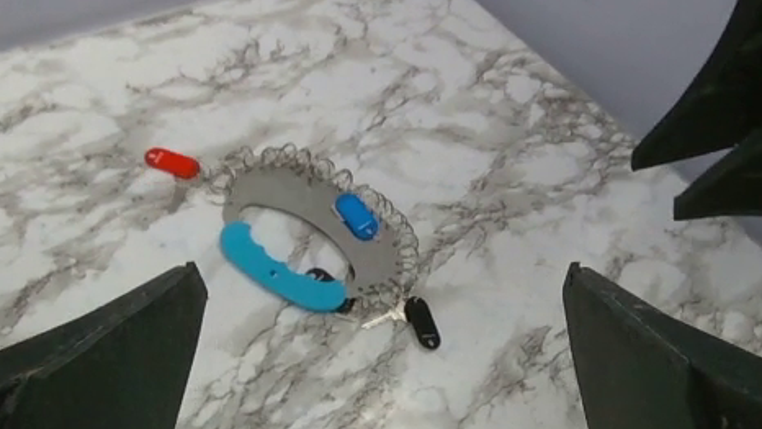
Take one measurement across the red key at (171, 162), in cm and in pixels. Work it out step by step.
Actual span ≈ 4.9 cm
Endpoints: (145, 154), (198, 172)
Apparent span = sqrt((198 - 145)^2 + (172 - 154)^2) = 56 px
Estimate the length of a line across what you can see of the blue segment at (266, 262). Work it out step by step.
Actual span ≈ 11.4 cm
Endpoints: (221, 234), (339, 307)
Apparent span = sqrt((339 - 221)^2 + (307 - 234)^2) = 139 px
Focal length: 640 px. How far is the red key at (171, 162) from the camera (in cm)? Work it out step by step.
Distance from the camera = focal length * actual span / apparent span = 640 * 4.9 / 56 = 56.0 cm
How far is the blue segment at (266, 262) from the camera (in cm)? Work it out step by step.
Distance from the camera = focal length * actual span / apparent span = 640 * 11.4 / 139 = 52.5 cm
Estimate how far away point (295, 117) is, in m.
0.635
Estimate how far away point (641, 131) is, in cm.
81.0
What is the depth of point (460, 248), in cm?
59.2
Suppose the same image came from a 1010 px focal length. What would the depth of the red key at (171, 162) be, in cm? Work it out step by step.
Distance from the camera = focal length * actual span / apparent span = 1010 * 4.9 / 56 = 88.4 cm
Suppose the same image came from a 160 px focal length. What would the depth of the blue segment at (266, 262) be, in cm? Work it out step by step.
Distance from the camera = focal length * actual span / apparent span = 160 * 11.4 / 139 = 13.1 cm
